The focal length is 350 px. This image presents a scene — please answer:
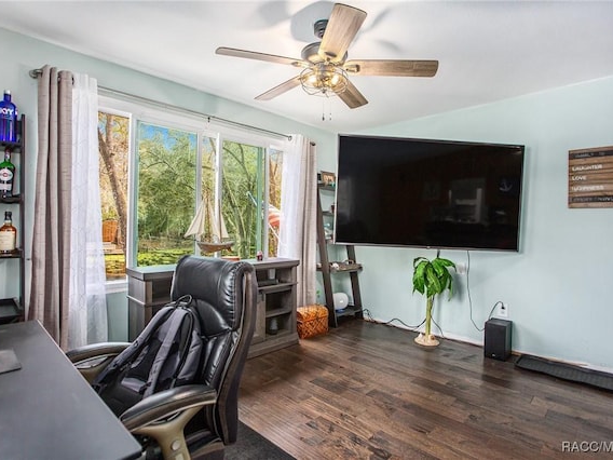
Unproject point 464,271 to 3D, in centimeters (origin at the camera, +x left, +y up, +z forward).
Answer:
(-165, -43, 368)

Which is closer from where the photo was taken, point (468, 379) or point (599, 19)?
point (599, 19)

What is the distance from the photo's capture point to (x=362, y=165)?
3.28m

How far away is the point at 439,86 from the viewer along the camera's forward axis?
307 cm

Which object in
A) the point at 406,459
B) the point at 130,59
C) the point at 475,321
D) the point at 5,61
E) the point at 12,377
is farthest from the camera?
the point at 475,321

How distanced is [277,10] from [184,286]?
5.32 feet

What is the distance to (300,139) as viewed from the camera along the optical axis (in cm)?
396

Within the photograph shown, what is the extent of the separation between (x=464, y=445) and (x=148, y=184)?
293 centimetres

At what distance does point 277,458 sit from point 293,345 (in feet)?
5.49

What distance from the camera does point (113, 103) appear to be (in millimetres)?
2680

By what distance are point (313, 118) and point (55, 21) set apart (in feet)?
8.34

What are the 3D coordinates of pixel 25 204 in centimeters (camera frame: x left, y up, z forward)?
(184, 17, 221)

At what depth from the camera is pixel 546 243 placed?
3193 mm

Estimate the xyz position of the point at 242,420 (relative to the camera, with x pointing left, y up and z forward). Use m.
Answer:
(0.40, -1.17, 2.12)

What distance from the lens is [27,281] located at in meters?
2.20

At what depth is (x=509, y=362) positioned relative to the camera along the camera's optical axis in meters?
3.18

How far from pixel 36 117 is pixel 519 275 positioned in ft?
13.6

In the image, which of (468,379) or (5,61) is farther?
(468,379)

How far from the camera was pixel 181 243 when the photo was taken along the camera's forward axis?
3229mm

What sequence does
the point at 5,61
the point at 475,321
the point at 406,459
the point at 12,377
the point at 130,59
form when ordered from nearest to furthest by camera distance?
the point at 12,377, the point at 406,459, the point at 5,61, the point at 130,59, the point at 475,321

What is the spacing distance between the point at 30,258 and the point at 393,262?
3.50 m

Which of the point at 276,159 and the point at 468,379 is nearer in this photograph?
the point at 468,379

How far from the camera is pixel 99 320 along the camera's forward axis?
2.54m
